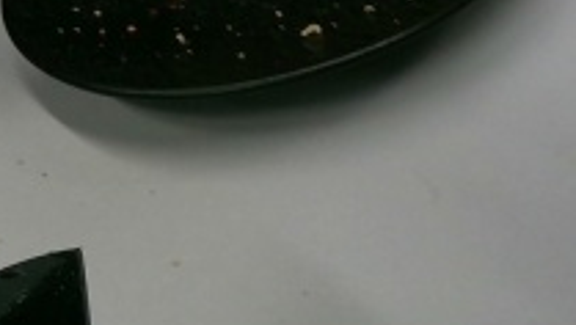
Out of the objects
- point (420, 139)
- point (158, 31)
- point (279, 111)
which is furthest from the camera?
point (158, 31)

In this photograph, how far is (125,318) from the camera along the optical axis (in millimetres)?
155

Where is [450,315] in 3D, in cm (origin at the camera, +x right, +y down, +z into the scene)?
(3.8, 3.5, 13.4)

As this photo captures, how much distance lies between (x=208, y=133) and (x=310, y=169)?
0.128 ft

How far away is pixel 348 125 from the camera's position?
0.182m

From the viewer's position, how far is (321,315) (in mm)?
142

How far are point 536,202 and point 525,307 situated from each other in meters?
0.030

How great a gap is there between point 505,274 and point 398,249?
27 millimetres

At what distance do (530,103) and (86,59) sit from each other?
138 millimetres

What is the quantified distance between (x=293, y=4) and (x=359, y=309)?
0.115m

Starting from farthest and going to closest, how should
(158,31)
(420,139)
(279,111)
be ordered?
(158,31), (279,111), (420,139)

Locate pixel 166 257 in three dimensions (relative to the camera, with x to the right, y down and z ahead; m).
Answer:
(-0.033, 0.026, 0.165)

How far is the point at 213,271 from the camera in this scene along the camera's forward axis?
0.519 ft

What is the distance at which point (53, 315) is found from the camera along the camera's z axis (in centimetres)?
7.2

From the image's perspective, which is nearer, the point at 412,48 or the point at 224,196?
the point at 224,196

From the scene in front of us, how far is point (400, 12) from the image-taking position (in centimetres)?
18.1

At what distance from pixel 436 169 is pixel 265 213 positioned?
49 millimetres

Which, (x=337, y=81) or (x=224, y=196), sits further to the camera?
(x=337, y=81)

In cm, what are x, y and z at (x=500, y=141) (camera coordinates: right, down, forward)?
(5.9, -0.6, 16.4)

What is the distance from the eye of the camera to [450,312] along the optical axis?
0.441 feet

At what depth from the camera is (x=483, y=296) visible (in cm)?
13.5

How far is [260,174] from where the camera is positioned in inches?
6.96

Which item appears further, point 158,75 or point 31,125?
point 31,125
